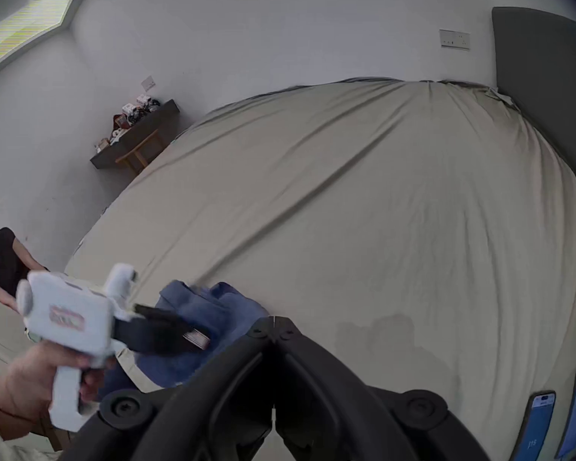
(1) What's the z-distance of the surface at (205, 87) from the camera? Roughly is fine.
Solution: About 128 centimetres.
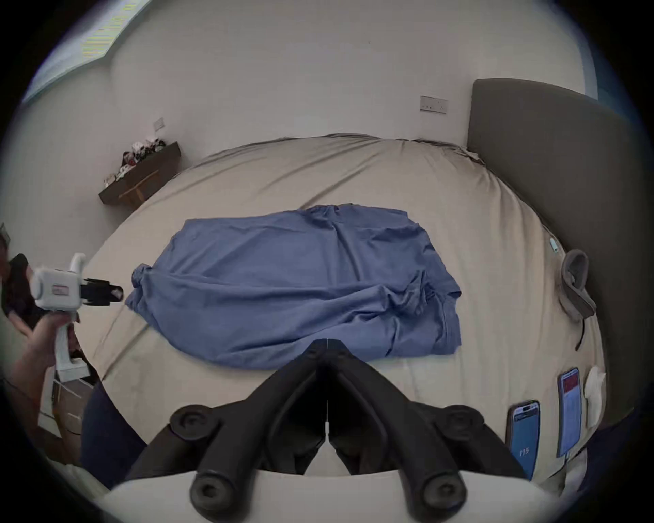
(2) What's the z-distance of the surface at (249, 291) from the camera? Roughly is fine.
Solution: About 30 centimetres.
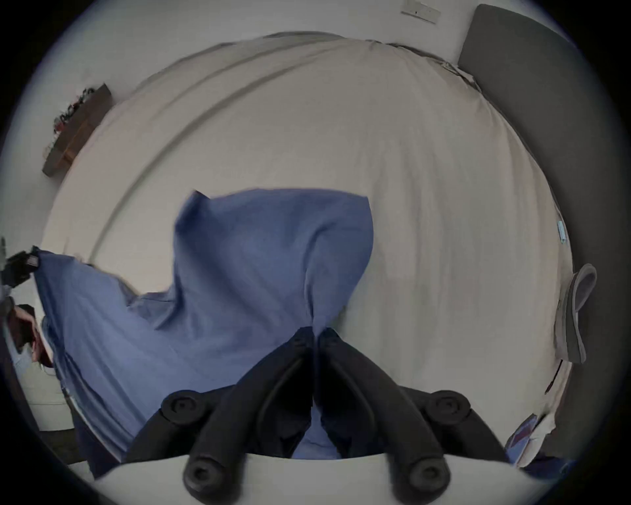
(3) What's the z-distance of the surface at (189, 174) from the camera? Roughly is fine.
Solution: About 17 centimetres.
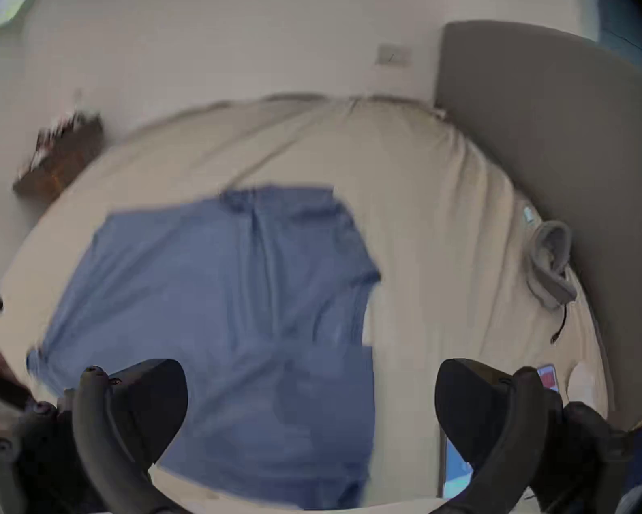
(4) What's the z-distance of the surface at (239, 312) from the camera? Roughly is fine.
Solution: About 30 centimetres.
